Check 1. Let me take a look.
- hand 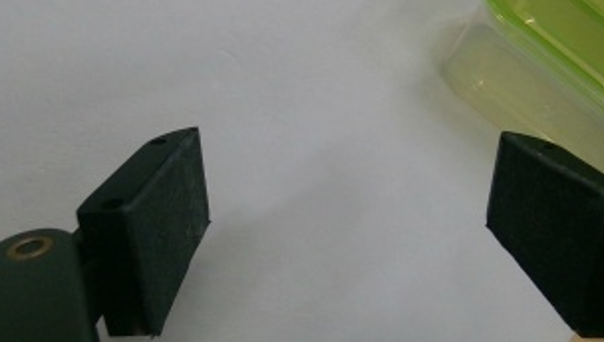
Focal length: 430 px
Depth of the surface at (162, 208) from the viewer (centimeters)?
8.2

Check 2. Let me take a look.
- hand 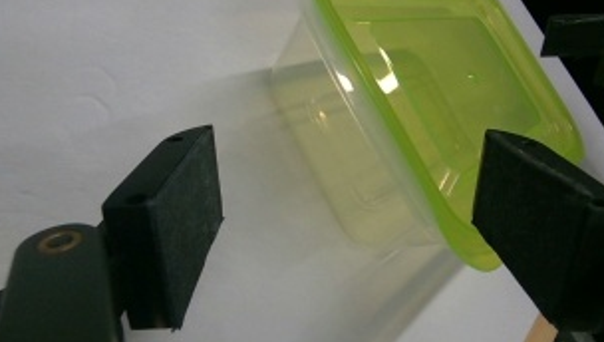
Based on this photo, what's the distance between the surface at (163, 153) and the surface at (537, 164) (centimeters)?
7.5

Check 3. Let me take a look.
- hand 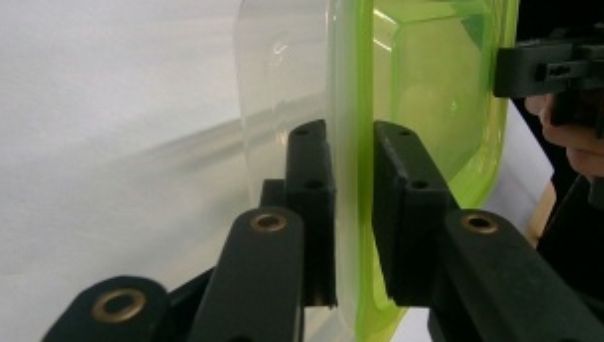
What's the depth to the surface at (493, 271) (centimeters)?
6.2

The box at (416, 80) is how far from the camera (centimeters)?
18.4

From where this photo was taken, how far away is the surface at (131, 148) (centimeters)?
15.0

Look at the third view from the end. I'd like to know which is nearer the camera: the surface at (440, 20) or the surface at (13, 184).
surface at (13, 184)

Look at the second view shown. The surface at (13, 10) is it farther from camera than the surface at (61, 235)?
Yep.

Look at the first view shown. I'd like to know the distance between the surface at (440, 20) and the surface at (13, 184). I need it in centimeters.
22.4

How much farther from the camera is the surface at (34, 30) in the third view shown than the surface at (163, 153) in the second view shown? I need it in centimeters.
5.5

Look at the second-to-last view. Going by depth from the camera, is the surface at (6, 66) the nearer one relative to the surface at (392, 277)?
Yep.

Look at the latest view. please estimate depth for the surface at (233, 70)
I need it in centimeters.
19.9

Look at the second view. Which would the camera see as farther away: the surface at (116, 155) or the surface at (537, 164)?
surface at (116, 155)

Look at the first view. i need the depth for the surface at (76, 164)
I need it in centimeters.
12.2

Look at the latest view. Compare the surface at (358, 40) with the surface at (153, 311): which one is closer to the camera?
surface at (153, 311)

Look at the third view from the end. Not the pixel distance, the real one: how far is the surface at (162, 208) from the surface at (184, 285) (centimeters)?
4.2

